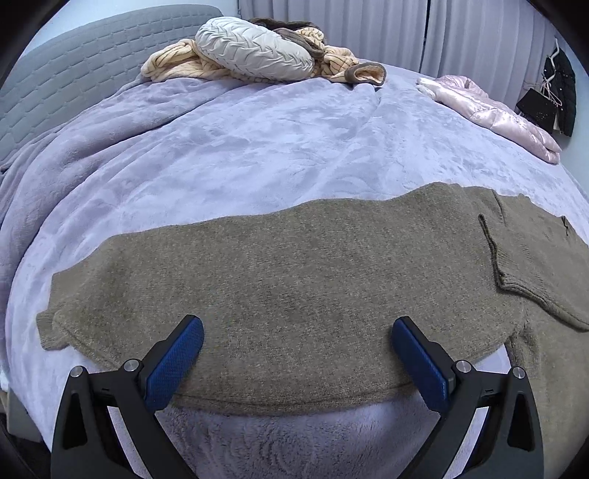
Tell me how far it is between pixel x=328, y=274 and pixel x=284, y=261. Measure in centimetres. 2.8
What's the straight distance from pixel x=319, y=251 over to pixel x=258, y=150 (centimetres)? 15.1
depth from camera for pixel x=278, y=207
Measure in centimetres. 16.8
